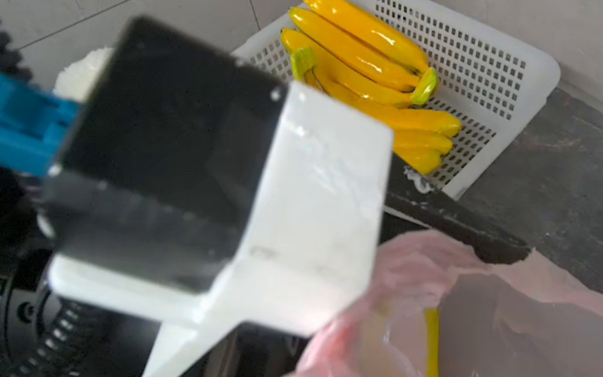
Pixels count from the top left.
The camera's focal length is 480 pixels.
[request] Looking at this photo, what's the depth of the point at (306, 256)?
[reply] 6.8 centimeters.
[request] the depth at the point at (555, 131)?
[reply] Around 56.1 centimeters.
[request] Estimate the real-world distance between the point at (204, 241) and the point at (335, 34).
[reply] Looks like 57.1 centimeters.
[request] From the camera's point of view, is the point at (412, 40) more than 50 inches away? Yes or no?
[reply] no
